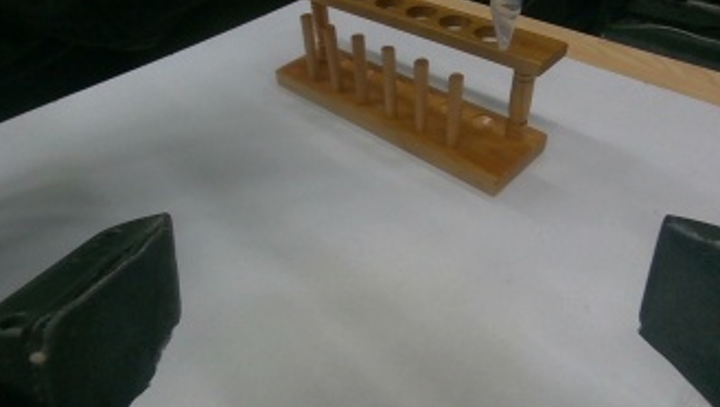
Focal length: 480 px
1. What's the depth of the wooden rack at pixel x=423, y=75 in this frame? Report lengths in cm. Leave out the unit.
32.3
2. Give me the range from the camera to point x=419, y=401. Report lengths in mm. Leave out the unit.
229
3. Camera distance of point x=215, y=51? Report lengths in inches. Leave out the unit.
20.4
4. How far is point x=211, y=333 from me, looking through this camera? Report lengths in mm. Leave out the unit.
264
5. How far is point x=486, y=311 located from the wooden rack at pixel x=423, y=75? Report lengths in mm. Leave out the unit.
161
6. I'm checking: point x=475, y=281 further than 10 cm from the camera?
Yep
